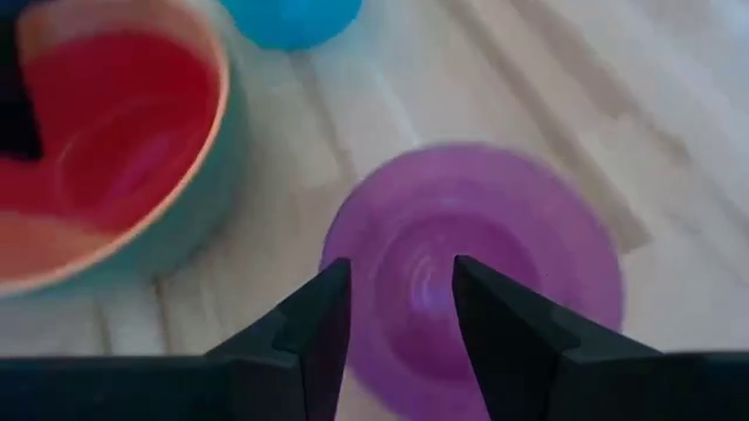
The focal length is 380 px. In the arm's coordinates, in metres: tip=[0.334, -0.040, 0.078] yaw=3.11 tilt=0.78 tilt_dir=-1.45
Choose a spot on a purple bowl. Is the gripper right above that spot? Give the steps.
Purple bowl: pixel (459, 199)
Spot straight below the gripper: (421, 318)
Gap right in the image ≈ 0.023 m
Gap up in the image ≈ 0.063 m
Image right, in the arm's axes = (cos(yaw), sin(yaw)) = (cos(3.11), sin(3.11)) = (-1.000, 0.032)
Image up, in the arm's axes = (-sin(yaw), cos(yaw)) = (-0.032, -1.000)
Move = gap right · image right + gap up · image up = 0.023 · (-1.000, 0.032) + 0.063 · (-0.032, -1.000) = (-0.025, -0.062) m
Target = tip + move = (0.334, -0.040) + (-0.025, -0.062) = (0.309, -0.102) m
Length of the move = √((-0.025)² + (-0.062)²) = 0.067 m
Lined up (within 0.02 m)? 0.067 ≥ 0.02, so no
